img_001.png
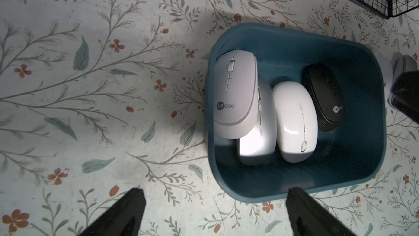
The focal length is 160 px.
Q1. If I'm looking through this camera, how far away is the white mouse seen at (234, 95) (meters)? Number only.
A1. 0.165

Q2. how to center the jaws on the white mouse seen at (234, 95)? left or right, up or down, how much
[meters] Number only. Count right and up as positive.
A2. (+0.023, +0.023)

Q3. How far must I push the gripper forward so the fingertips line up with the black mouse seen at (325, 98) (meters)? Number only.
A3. 0.144

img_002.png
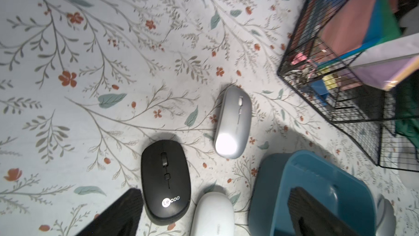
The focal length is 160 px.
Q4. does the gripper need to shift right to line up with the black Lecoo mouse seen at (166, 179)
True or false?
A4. False

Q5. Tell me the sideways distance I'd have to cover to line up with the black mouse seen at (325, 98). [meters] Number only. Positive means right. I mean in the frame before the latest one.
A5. +0.163

